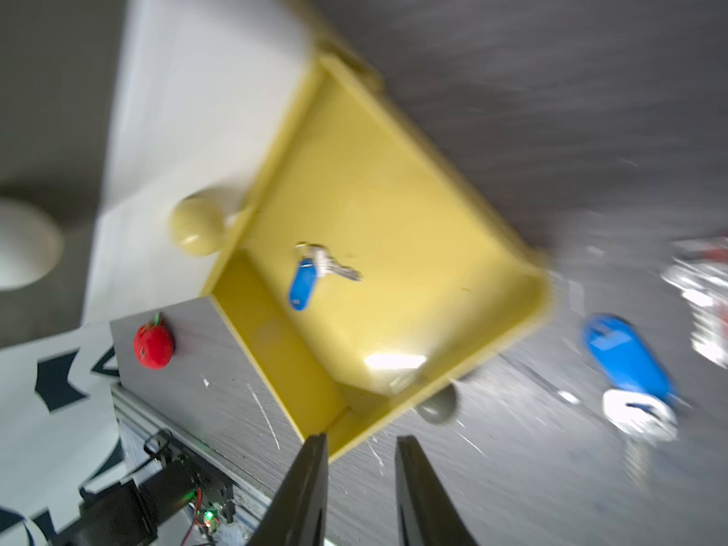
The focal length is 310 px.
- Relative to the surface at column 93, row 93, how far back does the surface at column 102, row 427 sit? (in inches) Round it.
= 21
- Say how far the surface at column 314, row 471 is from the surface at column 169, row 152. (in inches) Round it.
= 5
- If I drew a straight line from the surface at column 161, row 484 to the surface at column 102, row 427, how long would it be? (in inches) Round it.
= 12
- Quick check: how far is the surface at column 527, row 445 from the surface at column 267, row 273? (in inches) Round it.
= 10
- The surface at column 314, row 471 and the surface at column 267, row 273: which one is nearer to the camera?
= surface at column 314, row 471
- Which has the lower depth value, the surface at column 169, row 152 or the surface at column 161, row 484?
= surface at column 169, row 152
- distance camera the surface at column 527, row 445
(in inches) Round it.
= 8
